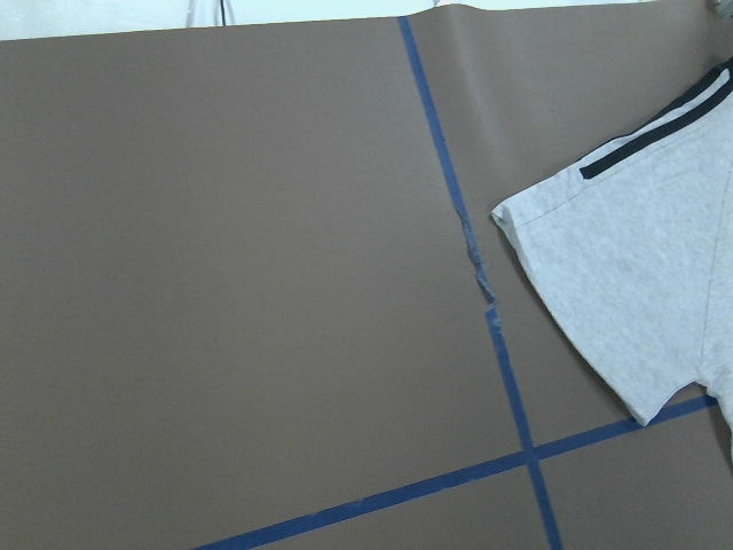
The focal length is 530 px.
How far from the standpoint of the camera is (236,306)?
1.272 feet

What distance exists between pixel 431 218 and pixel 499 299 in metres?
0.087

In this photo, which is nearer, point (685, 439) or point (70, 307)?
point (70, 307)

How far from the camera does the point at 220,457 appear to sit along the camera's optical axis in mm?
356

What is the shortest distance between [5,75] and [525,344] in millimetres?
453

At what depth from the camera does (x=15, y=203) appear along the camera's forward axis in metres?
0.377

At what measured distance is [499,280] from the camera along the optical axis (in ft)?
1.440

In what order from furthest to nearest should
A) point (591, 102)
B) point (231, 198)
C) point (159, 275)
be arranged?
1. point (591, 102)
2. point (231, 198)
3. point (159, 275)

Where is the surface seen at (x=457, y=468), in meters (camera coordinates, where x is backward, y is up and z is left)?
(-0.386, -0.138, -0.066)

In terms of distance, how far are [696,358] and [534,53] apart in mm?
318

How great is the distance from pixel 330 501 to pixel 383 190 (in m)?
0.240

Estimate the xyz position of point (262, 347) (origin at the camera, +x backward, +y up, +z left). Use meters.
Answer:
(-0.383, -0.050, 0.075)

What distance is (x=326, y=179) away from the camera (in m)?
0.433

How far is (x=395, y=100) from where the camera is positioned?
47.0 centimetres

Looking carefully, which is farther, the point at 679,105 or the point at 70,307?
the point at 679,105

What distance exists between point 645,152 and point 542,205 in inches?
5.25

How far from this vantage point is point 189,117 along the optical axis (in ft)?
1.391

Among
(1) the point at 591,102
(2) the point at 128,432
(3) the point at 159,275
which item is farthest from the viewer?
(1) the point at 591,102

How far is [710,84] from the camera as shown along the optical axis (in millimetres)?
554

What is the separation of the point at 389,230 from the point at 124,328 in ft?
0.688

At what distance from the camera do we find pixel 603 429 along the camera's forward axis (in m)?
0.419

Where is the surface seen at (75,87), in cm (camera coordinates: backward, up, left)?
(-41.2, 14.8, 22.7)

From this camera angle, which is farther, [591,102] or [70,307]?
[591,102]
